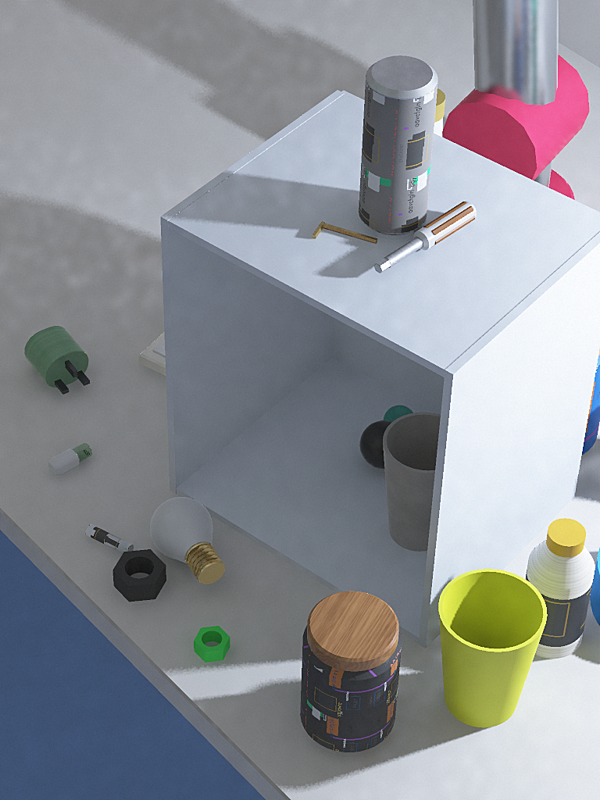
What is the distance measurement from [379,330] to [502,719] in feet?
1.120

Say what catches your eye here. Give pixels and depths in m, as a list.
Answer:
- bulb (187, 537): 1.661 m
- battery (108, 539): 1.701 m

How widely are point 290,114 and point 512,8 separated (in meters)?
0.396

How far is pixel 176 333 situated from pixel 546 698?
420mm

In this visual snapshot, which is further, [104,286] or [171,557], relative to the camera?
[104,286]

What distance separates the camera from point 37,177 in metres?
2.079

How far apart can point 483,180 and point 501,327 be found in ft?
0.583

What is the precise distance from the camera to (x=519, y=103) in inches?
74.67

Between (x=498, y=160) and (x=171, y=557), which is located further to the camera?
(x=498, y=160)

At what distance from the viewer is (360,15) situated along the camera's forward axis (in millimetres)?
2315

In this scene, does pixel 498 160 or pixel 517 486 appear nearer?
pixel 517 486

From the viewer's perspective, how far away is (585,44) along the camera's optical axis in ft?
7.378

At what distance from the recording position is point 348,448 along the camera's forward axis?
179.0 centimetres

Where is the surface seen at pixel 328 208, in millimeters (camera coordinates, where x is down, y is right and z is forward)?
(-149, 22, 1558)

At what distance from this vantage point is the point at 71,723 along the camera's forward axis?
2.417m

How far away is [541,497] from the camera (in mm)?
1694

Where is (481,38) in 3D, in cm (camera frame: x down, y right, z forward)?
(-34.0, 17.1, 187.6)

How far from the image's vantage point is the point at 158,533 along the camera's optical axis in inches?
65.77
